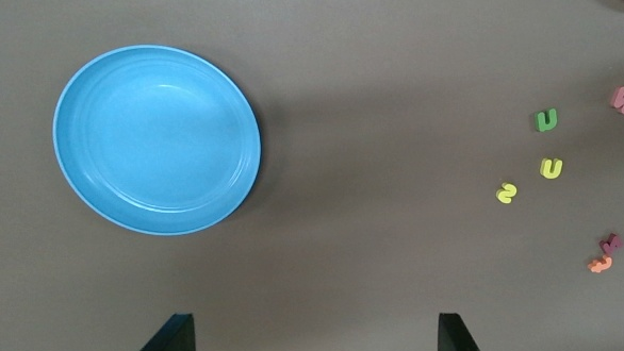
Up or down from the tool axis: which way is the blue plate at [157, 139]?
Up.
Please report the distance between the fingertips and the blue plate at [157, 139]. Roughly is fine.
~34cm.
